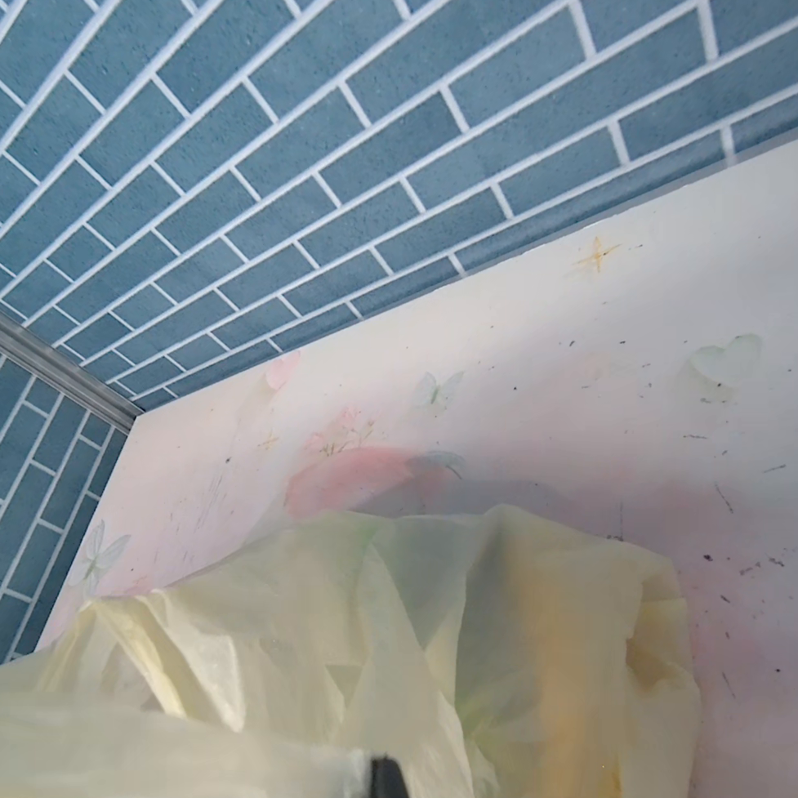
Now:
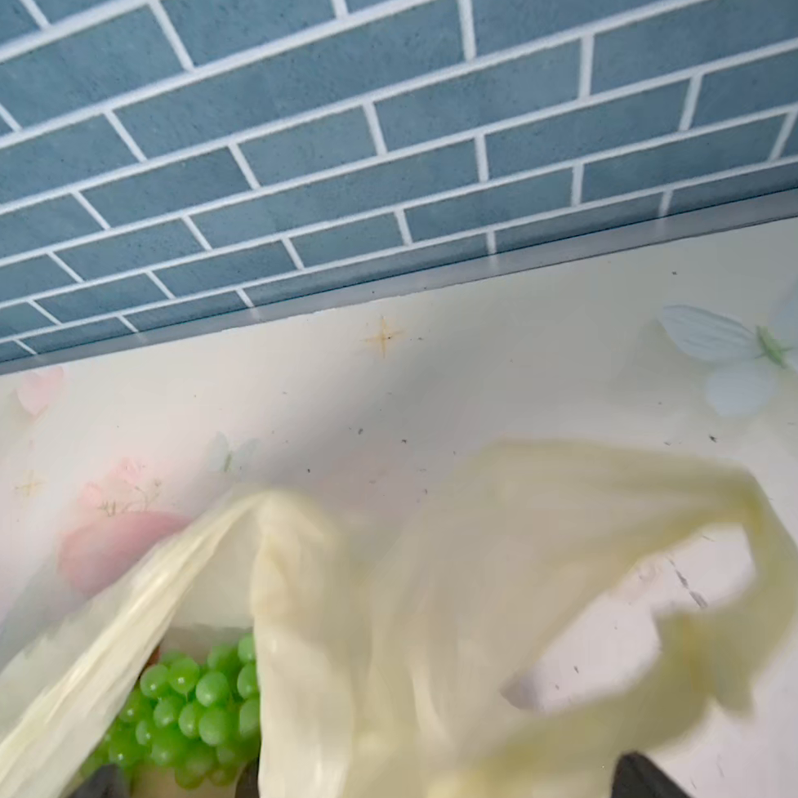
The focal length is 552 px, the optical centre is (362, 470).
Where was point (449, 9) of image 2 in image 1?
out of view
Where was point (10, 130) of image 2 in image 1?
[270, 123]
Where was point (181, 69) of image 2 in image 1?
[400, 19]
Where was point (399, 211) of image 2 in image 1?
[613, 123]
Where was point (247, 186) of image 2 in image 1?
[458, 131]
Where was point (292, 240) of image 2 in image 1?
[500, 185]
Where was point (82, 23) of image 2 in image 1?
[324, 1]
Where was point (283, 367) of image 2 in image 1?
[492, 305]
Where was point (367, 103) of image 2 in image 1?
[573, 0]
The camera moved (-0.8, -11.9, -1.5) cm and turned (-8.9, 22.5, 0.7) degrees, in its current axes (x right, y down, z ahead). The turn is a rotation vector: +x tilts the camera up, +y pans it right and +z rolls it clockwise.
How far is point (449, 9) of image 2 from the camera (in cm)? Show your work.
In image 1: out of view, so can't triangulate
Depth: about 29.2 cm
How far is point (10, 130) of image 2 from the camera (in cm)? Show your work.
In image 1: (270, 123)
Lens distortion: small, but non-square pixels can throw off triangulation
Depth: about 35.2 cm
